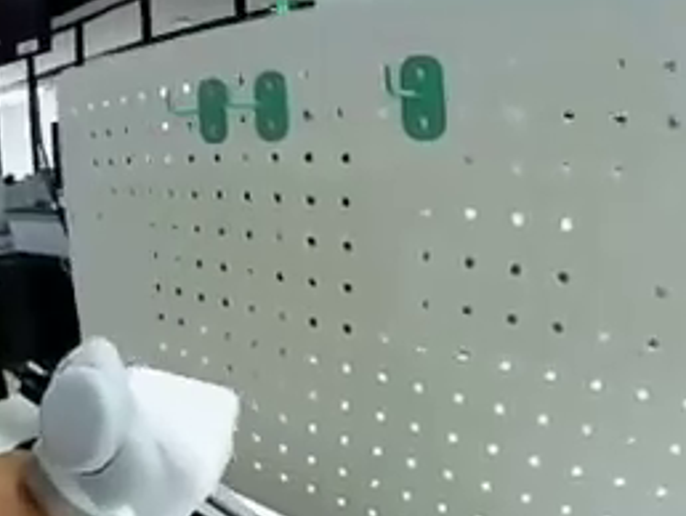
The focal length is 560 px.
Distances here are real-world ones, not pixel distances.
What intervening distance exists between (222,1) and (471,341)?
14.099 feet

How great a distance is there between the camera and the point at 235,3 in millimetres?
3828

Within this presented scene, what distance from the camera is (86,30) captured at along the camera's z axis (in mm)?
4516

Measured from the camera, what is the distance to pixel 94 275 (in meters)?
0.492

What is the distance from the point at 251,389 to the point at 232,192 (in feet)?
0.473

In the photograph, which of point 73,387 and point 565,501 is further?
point 565,501

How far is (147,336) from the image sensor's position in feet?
1.512

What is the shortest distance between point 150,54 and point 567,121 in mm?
303

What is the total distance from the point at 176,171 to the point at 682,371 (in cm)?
35.4

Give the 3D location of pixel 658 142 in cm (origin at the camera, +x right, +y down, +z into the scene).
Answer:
(14.8, -5.3, 22.8)

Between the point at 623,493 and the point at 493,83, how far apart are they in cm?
22.4

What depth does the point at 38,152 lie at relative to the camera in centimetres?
442.2

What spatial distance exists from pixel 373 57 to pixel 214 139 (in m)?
0.133

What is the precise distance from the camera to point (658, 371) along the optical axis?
0.803 feet

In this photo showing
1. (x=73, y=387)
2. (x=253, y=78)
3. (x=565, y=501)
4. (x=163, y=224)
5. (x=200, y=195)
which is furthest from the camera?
(x=163, y=224)

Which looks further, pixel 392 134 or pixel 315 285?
pixel 315 285

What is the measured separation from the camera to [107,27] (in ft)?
14.774

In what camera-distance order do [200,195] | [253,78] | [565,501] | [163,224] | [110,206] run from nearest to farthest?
[565,501], [253,78], [200,195], [163,224], [110,206]

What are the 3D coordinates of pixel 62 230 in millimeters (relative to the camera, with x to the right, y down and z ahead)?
(-1363, -149, 2513)

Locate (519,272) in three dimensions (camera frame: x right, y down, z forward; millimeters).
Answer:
(92, 7, 280)

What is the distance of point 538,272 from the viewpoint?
273 mm

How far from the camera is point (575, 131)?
9.80 inches

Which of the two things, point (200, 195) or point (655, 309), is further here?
point (200, 195)
